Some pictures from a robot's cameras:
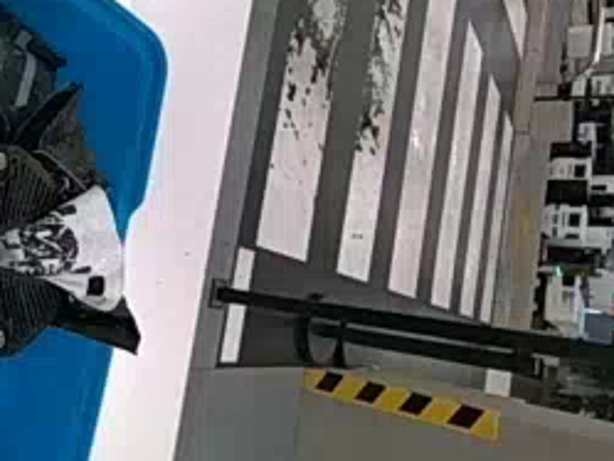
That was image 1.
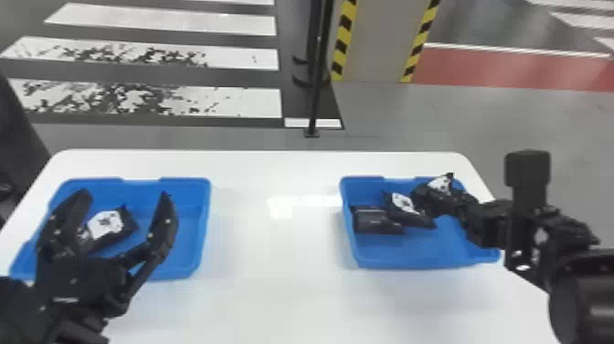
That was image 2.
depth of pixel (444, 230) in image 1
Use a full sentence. As far as I can tell, pixel (444, 230) in image 1 is 4.28 meters from the camera.
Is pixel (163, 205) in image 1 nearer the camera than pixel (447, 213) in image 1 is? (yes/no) yes
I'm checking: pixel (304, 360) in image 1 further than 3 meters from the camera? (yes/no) no
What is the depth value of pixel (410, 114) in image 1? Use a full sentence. In camera coordinates, pixel (410, 114) in image 1 has a depth of 3.39 meters.
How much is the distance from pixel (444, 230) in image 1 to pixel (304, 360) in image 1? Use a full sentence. Measured in 3D, the distance from pixel (444, 230) in image 1 to pixel (304, 360) in image 1 is 2.24 meters.
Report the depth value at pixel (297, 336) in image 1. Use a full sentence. Measured from the camera, pixel (297, 336) in image 1 is 2.33 meters away.
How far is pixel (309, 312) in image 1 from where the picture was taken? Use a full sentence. The camera sees pixel (309, 312) in image 1 at a depth of 1.64 meters.
